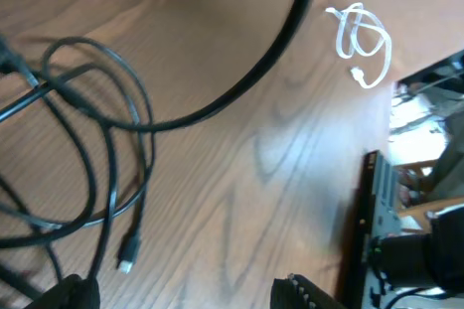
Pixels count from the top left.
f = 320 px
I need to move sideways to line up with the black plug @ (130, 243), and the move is 4.4cm left.
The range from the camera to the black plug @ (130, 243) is 25.3cm.
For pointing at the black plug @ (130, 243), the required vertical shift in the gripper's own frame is down.
